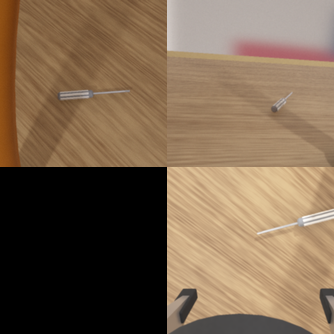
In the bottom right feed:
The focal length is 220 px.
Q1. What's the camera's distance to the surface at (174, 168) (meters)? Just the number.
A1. 0.402

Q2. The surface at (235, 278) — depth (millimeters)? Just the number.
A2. 461

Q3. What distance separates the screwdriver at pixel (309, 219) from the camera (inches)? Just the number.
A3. 15.1

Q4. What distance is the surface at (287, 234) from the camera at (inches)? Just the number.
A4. 16.3

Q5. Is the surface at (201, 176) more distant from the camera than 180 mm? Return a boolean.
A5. true

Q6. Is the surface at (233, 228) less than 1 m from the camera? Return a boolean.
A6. true

